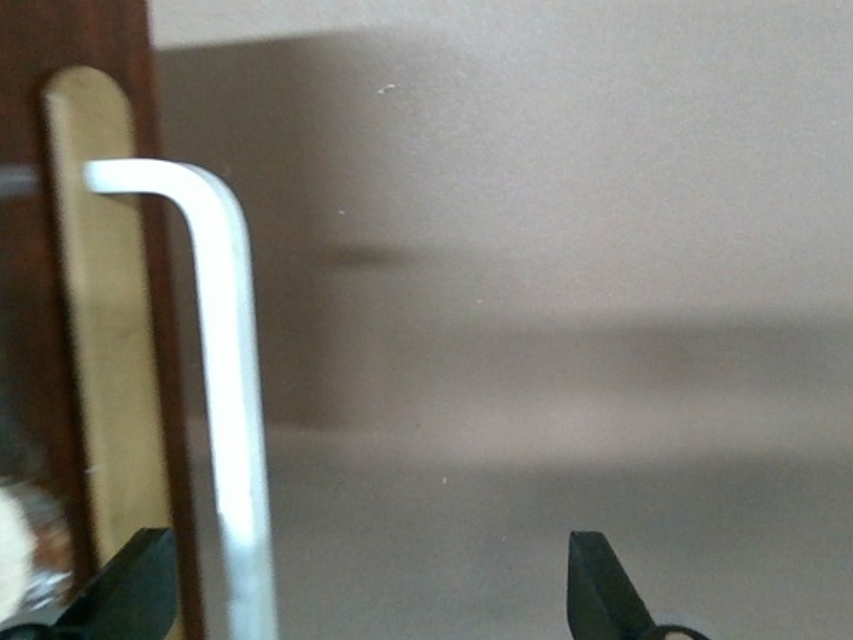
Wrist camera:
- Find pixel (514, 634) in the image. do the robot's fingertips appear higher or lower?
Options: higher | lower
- higher
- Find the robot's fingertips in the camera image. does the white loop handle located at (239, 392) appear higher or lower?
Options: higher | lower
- higher
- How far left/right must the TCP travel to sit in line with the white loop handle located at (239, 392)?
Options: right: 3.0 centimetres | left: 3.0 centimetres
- left: 3.0 centimetres
